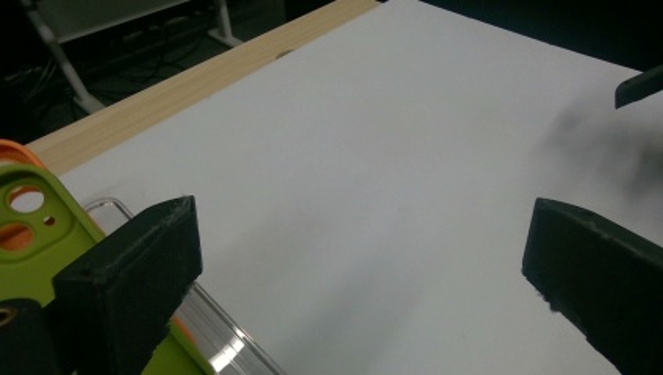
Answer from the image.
how much deeper in the frame is the point at (x=160, y=38) than the orange case at (x=14, y=152)
I need it in centimetres. No need to be exact. Reply in plain English. Answer: 165cm more distance.
Work out how far the green case at (x=25, y=224) is from the camera's viewpoint. I need it in centimetres. No need to be exact. Reply in plain English. Answer: 16cm, roughly.
Between the orange case at (x=14, y=152) and the green case at (x=25, y=224), what's the distance? I need it in centimetres. No need to be exact. Reply in plain English. Answer: roughly 4cm
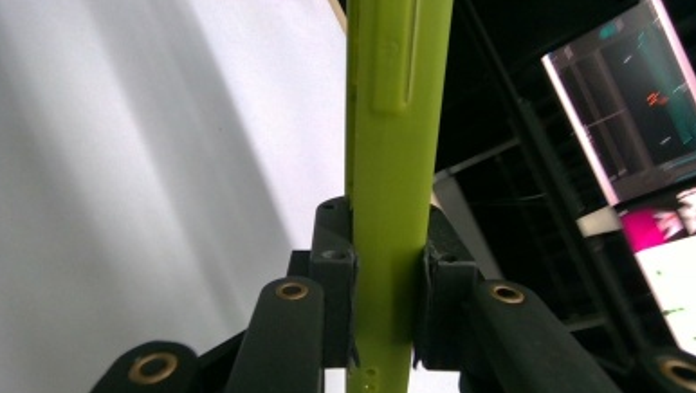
how much deeper in the frame is the point at (x=572, y=13) than the point at (x=213, y=190)
I need it in centimetres. No need to be exact. Reply in plain English. Answer: 94cm more distance.
Work out how far the green case at (x=395, y=164) is from the camera's viewpoint. I need it in centimetres. No need to be exact. Reply in plain English. Answer: 7cm, roughly.
Between the point at (x=210, y=150) and the green case at (x=395, y=164), what's the distance? I need it in centimetres. No need to be exact. Reply in plain English. Answer: roughly 15cm
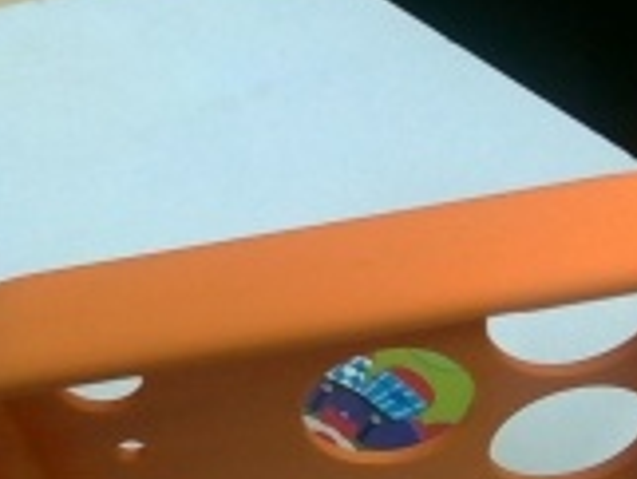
how much deeper in the frame is the point at (x=567, y=136) than the point at (x=231, y=156)
I need it in centimetres. No need to be exact. Reply in plain English. Answer: 9cm more distance.
Work out how far the point at (x=540, y=108) is from the camera's viewpoint. I need it in centimetres. No need to be exact. Reply in plain English. Answer: 47cm, roughly.
Between the point at (x=472, y=116) and the point at (x=112, y=465), what's the distance? I need it in centimetres. No need to be exact. Reply in plain English. Answer: roughly 38cm
